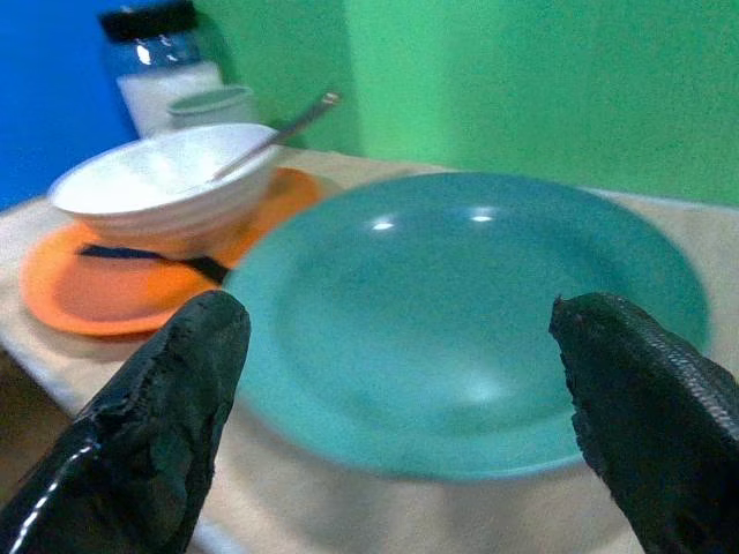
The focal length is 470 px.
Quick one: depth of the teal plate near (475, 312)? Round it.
Close to 0.24 m.
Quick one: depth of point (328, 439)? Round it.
Close to 0.18 m.
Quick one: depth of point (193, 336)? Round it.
Close to 0.07 m.
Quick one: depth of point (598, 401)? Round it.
Close to 0.08 m.
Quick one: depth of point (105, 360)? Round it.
Close to 0.27 m.
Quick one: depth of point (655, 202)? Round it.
Close to 0.33 m.
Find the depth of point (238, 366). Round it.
The camera is 0.09 m from point (238, 366).
